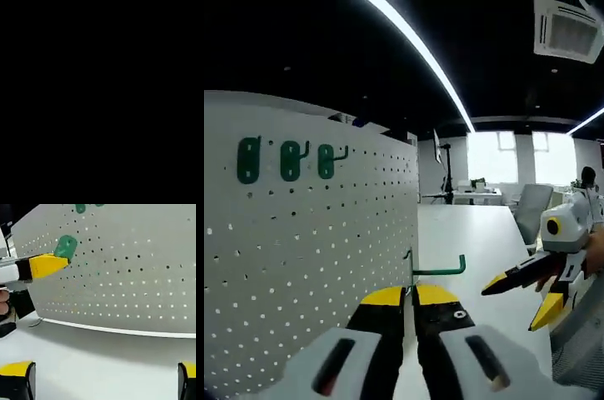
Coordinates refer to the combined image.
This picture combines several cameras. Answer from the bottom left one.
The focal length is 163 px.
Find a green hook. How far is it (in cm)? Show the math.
Position in the image: (66, 245)
Edges: (61, 257), (71, 235)
Apparent size = sqrt((71 - 61)**2 + (257 - 235)**2) = 24 px
True size ~ 3.1 cm
Distance = focal length * true size / apparent size = 163 * 3.1 / 24 = 21.1 cm
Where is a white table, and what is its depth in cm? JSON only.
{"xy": [110, 353], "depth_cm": 32.7}
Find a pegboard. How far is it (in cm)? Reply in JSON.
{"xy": [179, 253], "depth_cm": 25.4}
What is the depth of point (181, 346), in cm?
28.2
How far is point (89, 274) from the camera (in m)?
0.380
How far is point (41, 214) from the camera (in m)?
0.392
